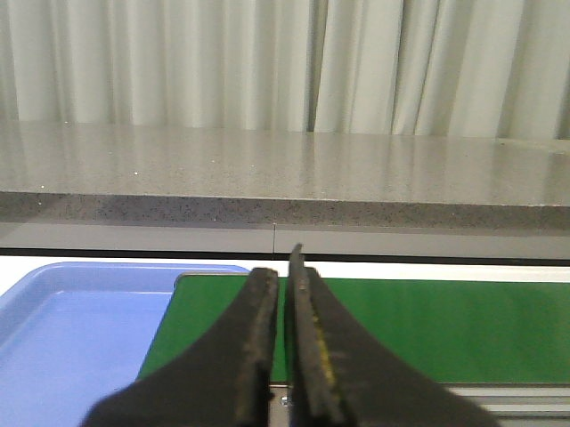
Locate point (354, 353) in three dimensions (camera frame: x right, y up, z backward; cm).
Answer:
(1.2, -2.7, -7.4)

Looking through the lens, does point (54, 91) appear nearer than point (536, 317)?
No

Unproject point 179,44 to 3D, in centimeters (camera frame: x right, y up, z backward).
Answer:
(-27.3, 38.5, -112.9)

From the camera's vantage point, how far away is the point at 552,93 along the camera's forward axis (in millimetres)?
1191

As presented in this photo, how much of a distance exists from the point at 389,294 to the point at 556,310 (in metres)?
0.148

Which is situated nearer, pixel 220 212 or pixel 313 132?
pixel 220 212

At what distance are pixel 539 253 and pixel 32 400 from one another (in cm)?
65.8

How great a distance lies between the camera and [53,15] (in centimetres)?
109.3

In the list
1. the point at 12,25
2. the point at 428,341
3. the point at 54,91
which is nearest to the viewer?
the point at 428,341

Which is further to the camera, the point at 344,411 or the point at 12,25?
the point at 12,25

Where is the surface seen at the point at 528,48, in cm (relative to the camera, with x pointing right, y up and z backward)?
(65.3, 39.1, -118.5)

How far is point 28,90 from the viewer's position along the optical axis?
1.119m

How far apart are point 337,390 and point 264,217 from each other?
1.830 feet

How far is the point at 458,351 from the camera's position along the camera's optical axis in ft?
1.118

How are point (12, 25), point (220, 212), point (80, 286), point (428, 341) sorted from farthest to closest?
point (12, 25), point (220, 212), point (80, 286), point (428, 341)

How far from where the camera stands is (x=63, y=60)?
111.0 cm

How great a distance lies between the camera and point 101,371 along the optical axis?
1.317ft

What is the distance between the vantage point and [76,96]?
112.4cm

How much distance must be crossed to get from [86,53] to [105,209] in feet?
2.200

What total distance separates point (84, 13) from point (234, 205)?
77.5cm

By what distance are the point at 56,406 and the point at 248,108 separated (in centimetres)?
90.3

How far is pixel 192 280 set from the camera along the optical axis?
0.431m

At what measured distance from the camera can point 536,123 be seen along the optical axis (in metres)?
1.228
